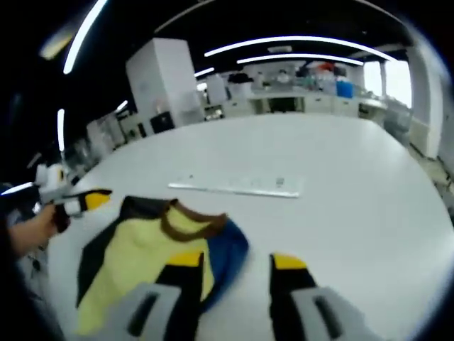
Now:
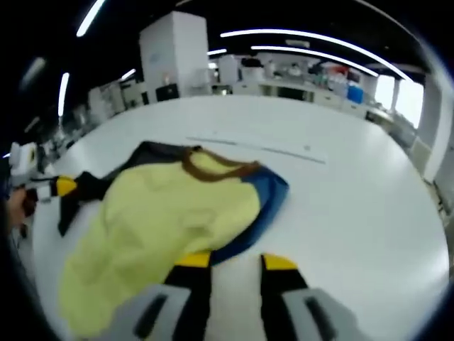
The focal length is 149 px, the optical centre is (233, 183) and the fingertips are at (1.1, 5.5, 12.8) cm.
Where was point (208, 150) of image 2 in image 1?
[183, 205]
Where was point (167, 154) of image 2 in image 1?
[148, 210]
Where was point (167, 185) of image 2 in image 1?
[149, 245]
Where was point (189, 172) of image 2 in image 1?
[165, 232]
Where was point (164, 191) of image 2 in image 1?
[146, 251]
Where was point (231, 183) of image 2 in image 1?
[199, 245]
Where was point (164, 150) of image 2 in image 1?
[145, 205]
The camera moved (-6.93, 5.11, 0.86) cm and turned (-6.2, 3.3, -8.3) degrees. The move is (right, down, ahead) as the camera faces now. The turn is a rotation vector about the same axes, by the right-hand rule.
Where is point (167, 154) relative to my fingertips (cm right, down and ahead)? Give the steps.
In image 1: (148, 210)
Lens distortion: too large to triangulate
Depth: about 24.5 cm
Right of the camera: about -11.8 cm
Down from the camera: about -5.3 cm
Offset = (right, down, depth) - fingertips = (-11.8, -5.3, 24.5) - (1.1, 5.5, 12.8) = (-12.9, -10.8, 11.7) cm
Would the fingertips close on that exact spot? no
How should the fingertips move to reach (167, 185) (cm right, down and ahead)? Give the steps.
In image 1: (149, 245)
Lens distortion: too large to triangulate
Depth: about 19.5 cm
Right of the camera: about -9.2 cm
Down from the camera: about 0.2 cm
Offset = (right, down, depth) - fingertips = (-9.2, 0.2, 19.5) - (1.1, 5.5, 12.8) = (-10.3, -5.3, 6.7) cm
Would the fingertips close on that exact spot? no
